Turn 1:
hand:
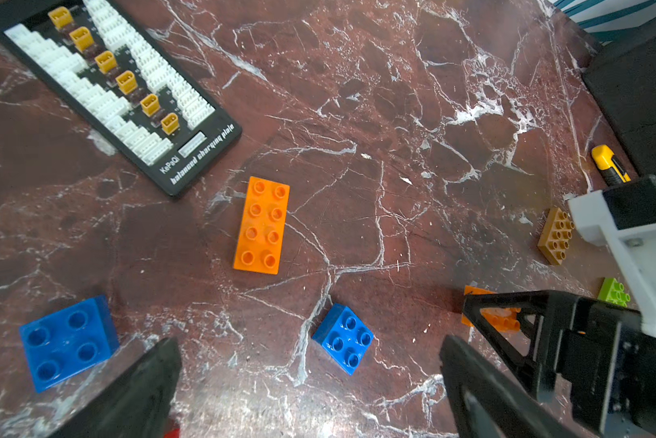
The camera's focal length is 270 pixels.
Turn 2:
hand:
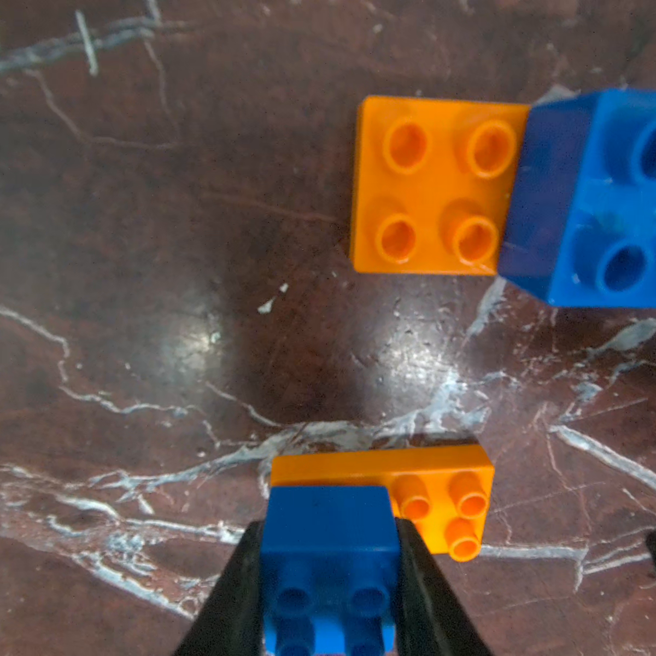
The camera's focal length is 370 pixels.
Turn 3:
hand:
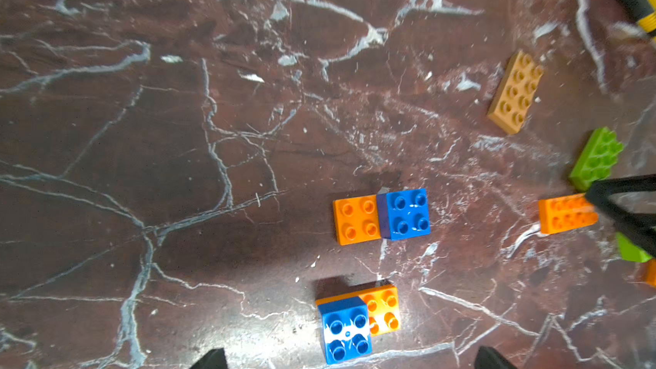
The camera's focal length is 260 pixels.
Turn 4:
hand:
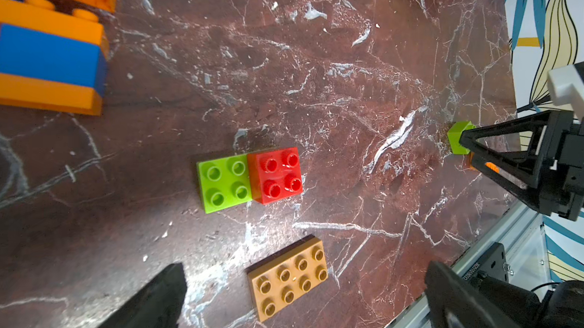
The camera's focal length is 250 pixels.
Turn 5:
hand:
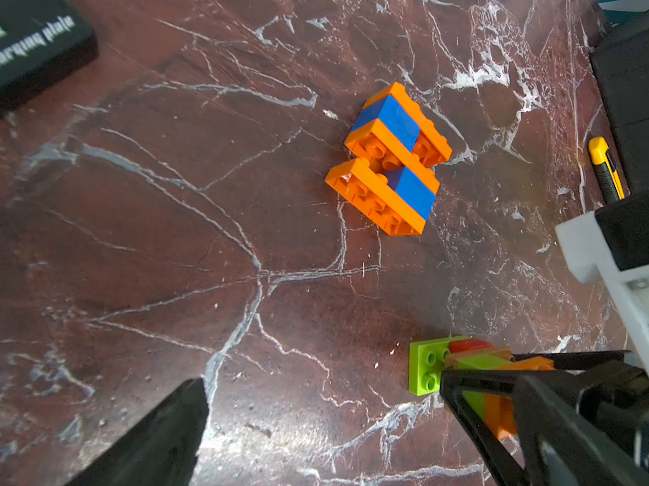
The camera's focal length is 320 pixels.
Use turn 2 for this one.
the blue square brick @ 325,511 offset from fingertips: Left: 0 mm, up: 9 mm, back: 0 mm.
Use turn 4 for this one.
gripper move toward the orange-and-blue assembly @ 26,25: Left: 117 mm, up: 78 mm, forward: 50 mm.
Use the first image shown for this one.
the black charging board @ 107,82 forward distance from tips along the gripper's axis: 121 mm.
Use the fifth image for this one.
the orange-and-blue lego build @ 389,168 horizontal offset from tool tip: Right: 21 mm.
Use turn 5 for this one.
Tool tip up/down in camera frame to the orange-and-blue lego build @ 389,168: Up.
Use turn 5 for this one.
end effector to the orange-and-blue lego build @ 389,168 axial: 140 mm.
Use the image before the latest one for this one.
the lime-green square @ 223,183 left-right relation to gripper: Left.
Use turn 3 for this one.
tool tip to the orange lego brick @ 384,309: 108 mm.
